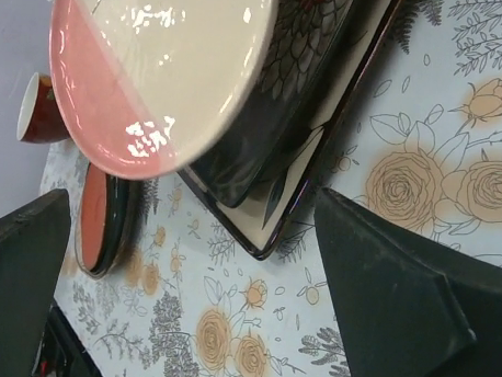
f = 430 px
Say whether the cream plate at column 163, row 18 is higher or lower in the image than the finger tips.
higher
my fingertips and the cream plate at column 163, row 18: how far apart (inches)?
5.6
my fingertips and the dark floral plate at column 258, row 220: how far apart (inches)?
5.1
